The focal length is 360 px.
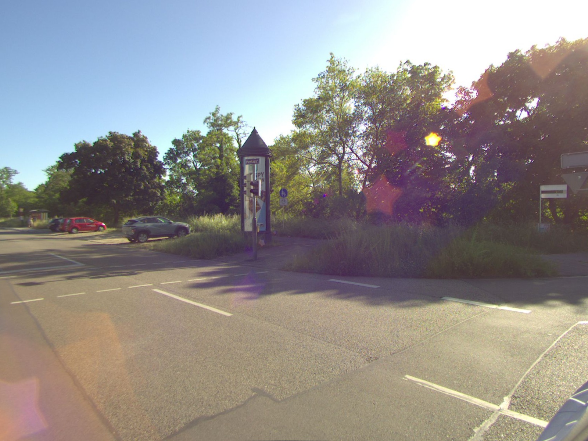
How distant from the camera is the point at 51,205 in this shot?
245ft

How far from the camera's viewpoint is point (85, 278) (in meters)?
9.17

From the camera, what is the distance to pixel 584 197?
84.3 ft

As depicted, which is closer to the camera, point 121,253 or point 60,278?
point 60,278

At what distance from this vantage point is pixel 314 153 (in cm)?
2699

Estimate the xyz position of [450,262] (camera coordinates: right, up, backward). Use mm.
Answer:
(4223, -1080, -9938)

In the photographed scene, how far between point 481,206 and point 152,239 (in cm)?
2101

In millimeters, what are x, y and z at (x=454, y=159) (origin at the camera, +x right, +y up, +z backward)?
(11195, 4099, -25603)

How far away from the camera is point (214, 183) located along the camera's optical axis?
3862 cm

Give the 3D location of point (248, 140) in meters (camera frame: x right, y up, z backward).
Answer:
(-2.14, 3.66, -17.24)

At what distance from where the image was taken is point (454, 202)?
830 inches

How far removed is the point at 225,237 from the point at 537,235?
13.8 m

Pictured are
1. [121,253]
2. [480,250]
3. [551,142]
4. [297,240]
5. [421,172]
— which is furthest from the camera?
[421,172]

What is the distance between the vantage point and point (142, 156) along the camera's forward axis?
146 ft

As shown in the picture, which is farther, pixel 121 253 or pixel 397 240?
pixel 121 253

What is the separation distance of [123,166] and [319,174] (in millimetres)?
29705

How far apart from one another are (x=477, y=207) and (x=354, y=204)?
8311mm

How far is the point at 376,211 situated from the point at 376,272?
15096 millimetres

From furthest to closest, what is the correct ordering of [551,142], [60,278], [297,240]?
[551,142]
[297,240]
[60,278]

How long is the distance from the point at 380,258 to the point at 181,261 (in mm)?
6701

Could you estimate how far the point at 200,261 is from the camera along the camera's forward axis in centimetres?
1273

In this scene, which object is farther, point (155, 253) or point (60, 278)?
point (155, 253)

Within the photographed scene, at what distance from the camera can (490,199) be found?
19.5 meters
